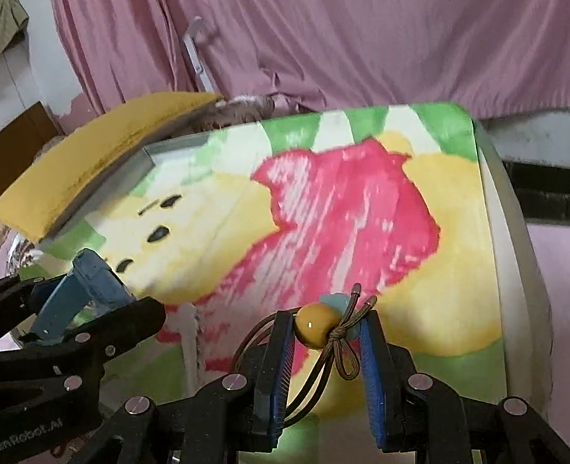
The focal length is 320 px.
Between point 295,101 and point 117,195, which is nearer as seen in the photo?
point 117,195

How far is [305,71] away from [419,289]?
1204 millimetres

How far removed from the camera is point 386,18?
0.857 metres

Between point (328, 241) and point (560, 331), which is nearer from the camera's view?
point (560, 331)

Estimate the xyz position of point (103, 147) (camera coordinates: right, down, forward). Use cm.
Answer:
(-37.8, -17.3, 57.2)

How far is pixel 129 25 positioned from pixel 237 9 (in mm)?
577

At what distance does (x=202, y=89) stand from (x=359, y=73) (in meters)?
0.673

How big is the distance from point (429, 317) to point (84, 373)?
14.8cm

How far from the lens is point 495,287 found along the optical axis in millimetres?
133

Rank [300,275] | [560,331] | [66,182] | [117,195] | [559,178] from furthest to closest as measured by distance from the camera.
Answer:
[559,178] → [66,182] → [117,195] → [300,275] → [560,331]

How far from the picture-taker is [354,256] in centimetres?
17.9

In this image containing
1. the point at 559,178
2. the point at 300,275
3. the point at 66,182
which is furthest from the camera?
the point at 559,178

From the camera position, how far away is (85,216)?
0.280 meters

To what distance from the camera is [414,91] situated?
102.0 cm

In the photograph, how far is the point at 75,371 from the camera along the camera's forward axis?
94mm

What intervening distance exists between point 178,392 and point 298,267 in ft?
0.316

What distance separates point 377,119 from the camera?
0.235 m

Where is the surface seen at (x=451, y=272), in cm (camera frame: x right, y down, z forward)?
(8.6, 2.1, 15.0)

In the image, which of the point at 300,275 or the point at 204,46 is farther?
the point at 204,46

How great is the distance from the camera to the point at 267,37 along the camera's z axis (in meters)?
1.085

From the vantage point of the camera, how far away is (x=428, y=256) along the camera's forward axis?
162 millimetres

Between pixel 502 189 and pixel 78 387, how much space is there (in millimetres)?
214

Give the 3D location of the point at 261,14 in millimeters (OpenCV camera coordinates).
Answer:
(-113, -817, 1014)
